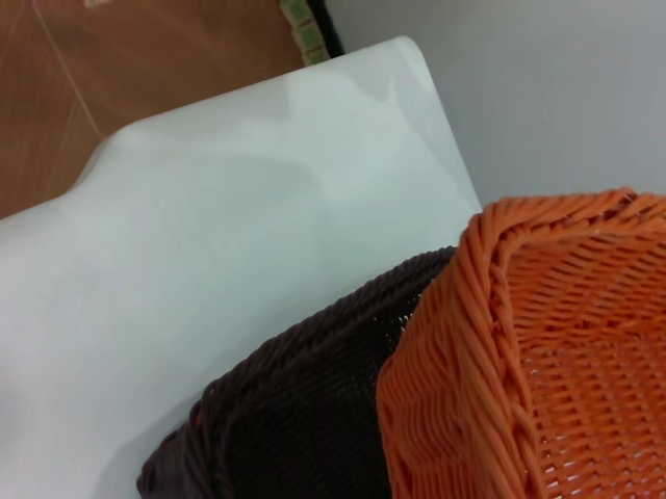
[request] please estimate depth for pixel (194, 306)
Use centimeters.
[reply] 38.4 cm
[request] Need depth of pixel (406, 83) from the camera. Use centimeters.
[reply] 62.5 cm
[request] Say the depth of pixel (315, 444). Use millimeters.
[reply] 426 mm
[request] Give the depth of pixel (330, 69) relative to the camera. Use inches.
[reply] 21.2 in
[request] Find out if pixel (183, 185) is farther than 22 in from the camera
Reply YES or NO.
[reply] NO
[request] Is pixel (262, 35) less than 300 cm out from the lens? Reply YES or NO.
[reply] YES
